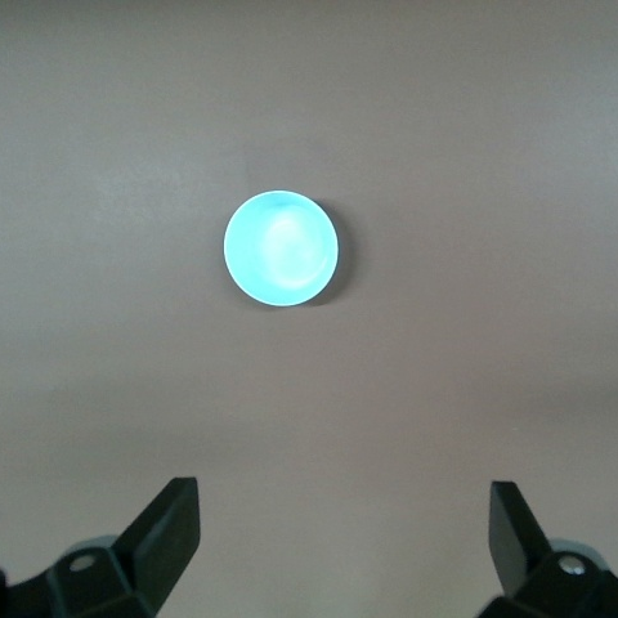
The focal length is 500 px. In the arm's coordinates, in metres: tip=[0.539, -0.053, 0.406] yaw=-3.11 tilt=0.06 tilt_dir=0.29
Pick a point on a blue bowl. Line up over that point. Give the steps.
Blue bowl: pixel (282, 249)
Going straight down, the gripper lands at: (390, 315)
Offset right in the image ≈ -0.120 m
Offset up in the image ≈ 0.078 m
Image right, in the arm's axes = (cos(yaw), sin(yaw)) = (cos(-3.11), sin(-3.11)) = (-1.000, -0.032)
Image up, in the arm's axes = (-sin(yaw), cos(yaw)) = (0.032, -1.000)
Move = offset right · image right + offset up · image up = -0.120 · (-1.000, -0.032) + 0.078 · (0.032, -1.000) = (0.122, -0.074) m
Goal = tip + move = (0.539, -0.053) + (0.122, -0.074) = (0.661, -0.127) m
Distance to move = √(0.122² + (-0.074)²) = 0.143 m
Lined up already (within 0.02 m)? 0.143 ≥ 0.02, so no
